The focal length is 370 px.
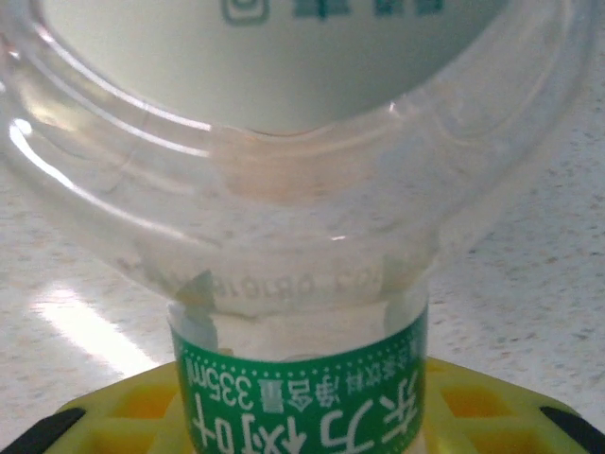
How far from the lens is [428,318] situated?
20.1 cm

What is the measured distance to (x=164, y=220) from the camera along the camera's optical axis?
0.215 meters

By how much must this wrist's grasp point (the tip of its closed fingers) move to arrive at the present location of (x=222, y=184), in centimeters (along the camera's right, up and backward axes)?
(-4.9, 6.2, -12.6)

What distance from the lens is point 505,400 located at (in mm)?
66

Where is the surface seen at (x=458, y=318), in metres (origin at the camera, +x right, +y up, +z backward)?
(0.084, -0.048, -0.201)

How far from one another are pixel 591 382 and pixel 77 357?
0.284 meters

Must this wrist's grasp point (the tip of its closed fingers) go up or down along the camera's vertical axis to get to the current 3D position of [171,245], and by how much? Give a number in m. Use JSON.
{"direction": "up", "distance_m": 0.026}

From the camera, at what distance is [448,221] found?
8.23 inches

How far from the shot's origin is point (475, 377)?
73mm

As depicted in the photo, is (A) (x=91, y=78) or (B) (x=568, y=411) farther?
(A) (x=91, y=78)

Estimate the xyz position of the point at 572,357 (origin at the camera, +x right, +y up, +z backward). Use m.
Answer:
(0.145, -0.068, -0.197)

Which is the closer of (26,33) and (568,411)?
(568,411)

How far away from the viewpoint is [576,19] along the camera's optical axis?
7.98 inches

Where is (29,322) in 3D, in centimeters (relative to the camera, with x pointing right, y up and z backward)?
(-15.9, -5.3, -21.2)

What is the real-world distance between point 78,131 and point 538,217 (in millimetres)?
269

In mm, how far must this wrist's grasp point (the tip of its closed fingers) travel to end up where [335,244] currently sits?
122

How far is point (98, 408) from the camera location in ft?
0.207

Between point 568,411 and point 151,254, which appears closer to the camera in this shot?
point 568,411

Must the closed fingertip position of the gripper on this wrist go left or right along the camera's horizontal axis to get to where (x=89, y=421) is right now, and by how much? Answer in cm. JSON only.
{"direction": "left", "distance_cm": 3.6}

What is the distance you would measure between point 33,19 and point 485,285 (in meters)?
0.287

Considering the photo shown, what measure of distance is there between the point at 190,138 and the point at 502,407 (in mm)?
206

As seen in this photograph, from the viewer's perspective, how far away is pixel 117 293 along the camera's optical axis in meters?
0.211

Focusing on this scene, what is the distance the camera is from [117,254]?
214mm

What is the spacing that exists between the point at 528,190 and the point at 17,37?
29.6cm

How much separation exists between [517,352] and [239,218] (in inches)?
6.72
